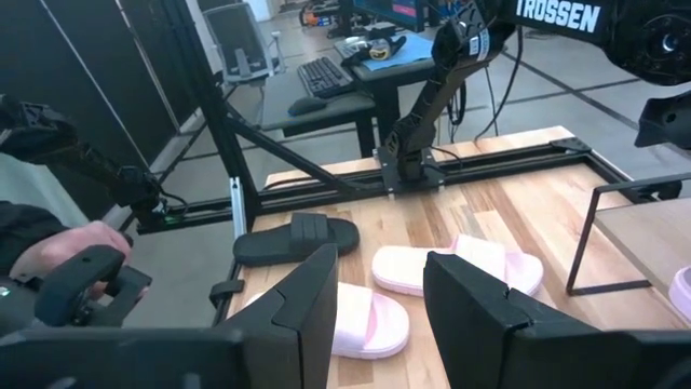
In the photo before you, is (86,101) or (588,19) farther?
(86,101)

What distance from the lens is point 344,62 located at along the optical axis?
122.6cm

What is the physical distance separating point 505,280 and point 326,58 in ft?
4.211

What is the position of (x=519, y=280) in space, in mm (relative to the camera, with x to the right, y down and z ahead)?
(247, 119, 497)

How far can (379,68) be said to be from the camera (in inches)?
42.24

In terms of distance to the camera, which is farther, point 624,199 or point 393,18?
point 393,18

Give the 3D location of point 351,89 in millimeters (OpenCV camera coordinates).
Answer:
(16, -360, 1169)

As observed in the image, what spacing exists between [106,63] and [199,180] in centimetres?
120.7

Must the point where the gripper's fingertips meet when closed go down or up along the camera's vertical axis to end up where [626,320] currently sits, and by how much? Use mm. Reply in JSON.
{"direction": "down", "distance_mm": 142}

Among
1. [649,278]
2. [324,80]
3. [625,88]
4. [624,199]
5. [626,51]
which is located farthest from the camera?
[625,88]

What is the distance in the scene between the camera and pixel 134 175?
712 mm

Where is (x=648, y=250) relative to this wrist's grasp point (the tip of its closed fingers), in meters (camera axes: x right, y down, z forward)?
(0.299, 0.036, 0.246)

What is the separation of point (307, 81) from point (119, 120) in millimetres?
2402

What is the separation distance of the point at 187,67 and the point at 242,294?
0.409 meters

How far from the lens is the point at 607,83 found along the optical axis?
3018 mm

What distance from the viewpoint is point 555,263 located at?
543mm

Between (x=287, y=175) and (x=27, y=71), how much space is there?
92.77 inches

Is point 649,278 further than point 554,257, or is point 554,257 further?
point 554,257

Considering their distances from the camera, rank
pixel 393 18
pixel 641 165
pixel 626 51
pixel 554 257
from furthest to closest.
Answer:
1. pixel 641 165
2. pixel 393 18
3. pixel 554 257
4. pixel 626 51

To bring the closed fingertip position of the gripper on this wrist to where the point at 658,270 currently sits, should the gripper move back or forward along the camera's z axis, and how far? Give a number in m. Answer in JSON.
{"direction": "forward", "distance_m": 0.226}

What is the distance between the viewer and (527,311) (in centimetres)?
6.4

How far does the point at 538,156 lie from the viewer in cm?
77.2

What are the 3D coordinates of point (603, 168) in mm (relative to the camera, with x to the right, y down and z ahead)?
(514, -58, 694)

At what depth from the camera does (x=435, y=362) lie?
44.9 centimetres

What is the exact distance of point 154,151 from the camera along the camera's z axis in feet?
10.998

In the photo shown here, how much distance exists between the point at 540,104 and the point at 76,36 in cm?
370.4

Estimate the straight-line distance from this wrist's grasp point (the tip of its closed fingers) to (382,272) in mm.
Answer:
458
